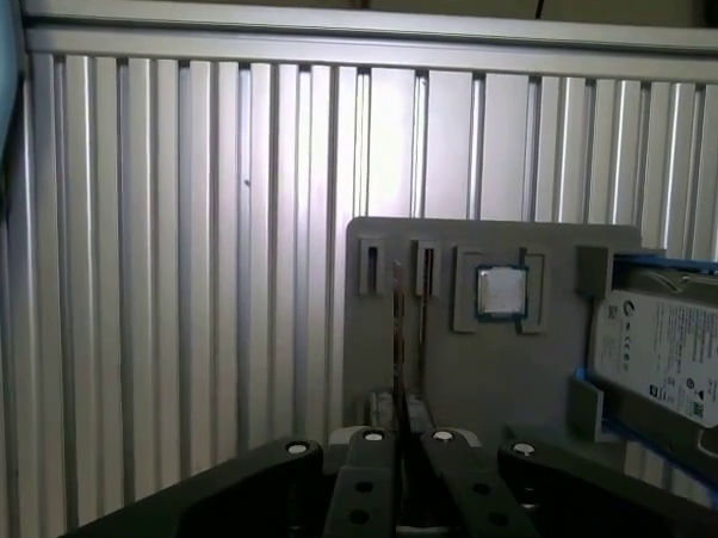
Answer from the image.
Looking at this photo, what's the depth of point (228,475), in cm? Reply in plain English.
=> The camera is separated from point (228,475) by 9.4 cm.
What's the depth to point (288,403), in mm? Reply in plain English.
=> In camera coordinates, point (288,403) has a depth of 329 mm.
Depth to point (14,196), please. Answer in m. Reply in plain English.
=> The distance between the lens and point (14,196) is 0.311 m.
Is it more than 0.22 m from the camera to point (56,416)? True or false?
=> True
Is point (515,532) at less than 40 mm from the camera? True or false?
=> False
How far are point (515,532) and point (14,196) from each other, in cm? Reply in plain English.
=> The vector from point (515,532) to point (14,196) has a length of 35.9 cm.
